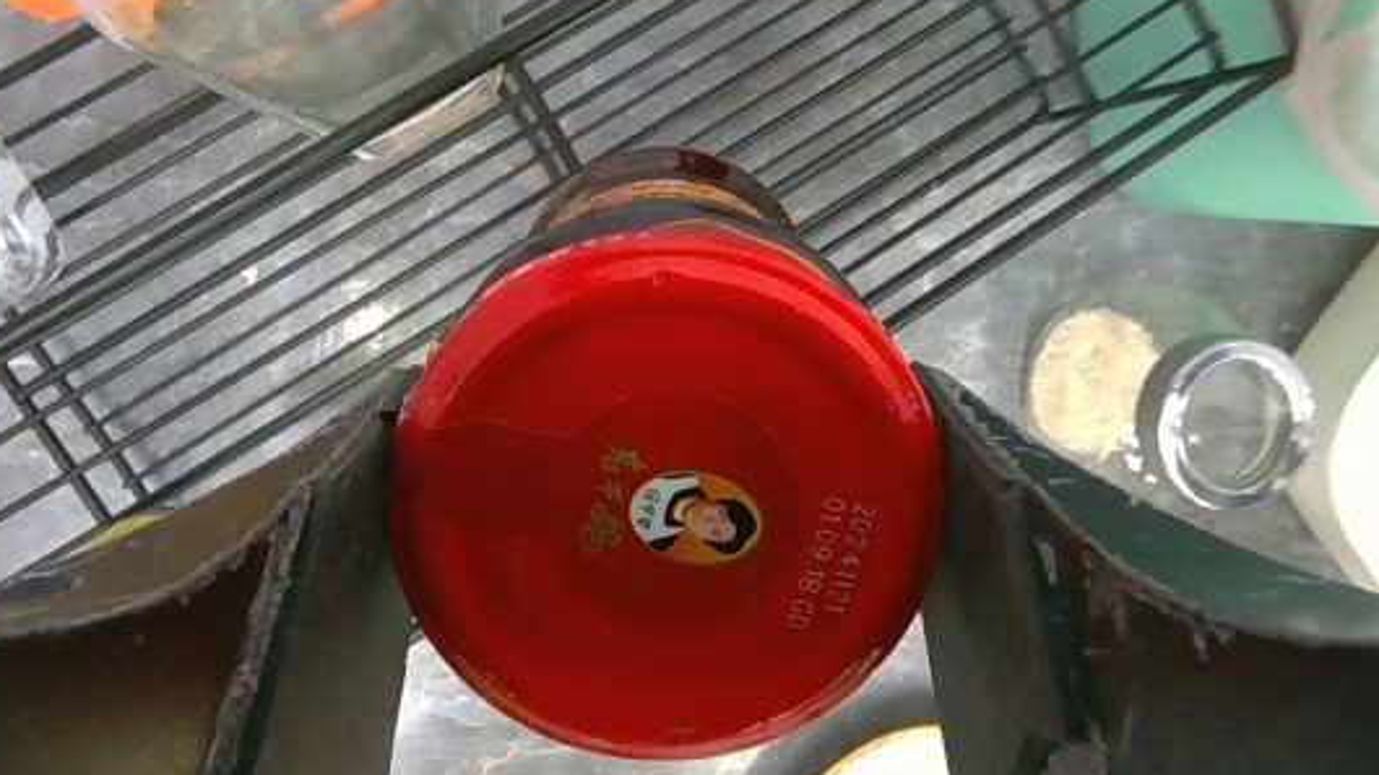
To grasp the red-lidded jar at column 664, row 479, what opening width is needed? 6 centimetres, roughly.
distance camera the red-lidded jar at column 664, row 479 Its depth is about 12 centimetres.
